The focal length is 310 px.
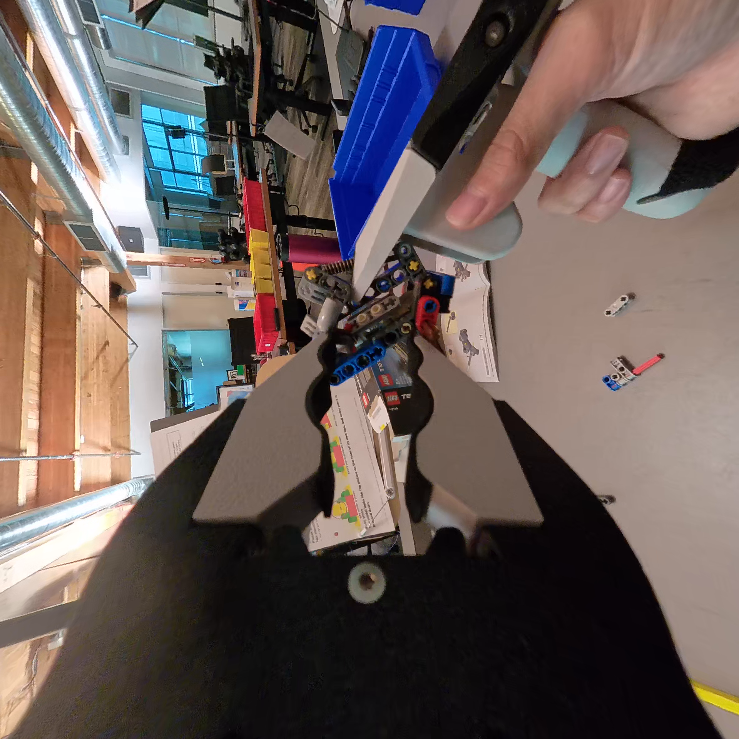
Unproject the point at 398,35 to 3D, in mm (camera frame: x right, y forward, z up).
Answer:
(42, 453, 489)

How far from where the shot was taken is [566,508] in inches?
2.57

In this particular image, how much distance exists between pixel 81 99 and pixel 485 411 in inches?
308.87

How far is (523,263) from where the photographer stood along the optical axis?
37.7 cm

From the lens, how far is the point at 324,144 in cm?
308.8

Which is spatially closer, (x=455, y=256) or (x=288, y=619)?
(x=288, y=619)

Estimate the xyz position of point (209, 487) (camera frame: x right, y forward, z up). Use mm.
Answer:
(-36, 69, -26)

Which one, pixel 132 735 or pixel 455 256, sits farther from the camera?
pixel 455 256

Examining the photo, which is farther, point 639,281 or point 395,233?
point 639,281

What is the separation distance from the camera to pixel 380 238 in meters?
0.130

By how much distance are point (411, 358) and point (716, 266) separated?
0.898 feet

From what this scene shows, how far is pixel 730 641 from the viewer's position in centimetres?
23.8

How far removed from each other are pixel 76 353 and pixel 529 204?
616.9 centimetres

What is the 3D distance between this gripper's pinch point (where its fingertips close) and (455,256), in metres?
0.064

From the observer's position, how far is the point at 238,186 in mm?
4988

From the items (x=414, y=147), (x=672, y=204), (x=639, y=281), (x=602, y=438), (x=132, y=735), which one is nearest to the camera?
(x=132, y=735)

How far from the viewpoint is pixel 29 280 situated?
141.32 inches

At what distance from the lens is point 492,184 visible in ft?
0.375

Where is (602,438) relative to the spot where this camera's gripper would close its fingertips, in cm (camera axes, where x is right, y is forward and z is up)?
(23.4, 15.8, -8.4)

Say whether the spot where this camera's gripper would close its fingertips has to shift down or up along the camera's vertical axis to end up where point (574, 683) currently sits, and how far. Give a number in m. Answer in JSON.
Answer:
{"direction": "down", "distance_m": 0.055}

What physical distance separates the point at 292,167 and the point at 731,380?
5278 millimetres

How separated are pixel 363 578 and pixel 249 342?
3.014 m

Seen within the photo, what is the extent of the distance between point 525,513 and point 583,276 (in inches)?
13.19

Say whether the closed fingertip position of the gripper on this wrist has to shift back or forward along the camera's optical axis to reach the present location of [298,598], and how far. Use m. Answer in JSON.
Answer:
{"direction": "back", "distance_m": 0.105}

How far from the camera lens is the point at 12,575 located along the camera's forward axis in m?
2.674

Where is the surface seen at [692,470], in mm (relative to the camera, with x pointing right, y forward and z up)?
(261, 251, -82)

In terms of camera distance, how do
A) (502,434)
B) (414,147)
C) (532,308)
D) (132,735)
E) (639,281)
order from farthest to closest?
(532,308) > (639,281) > (414,147) > (502,434) > (132,735)
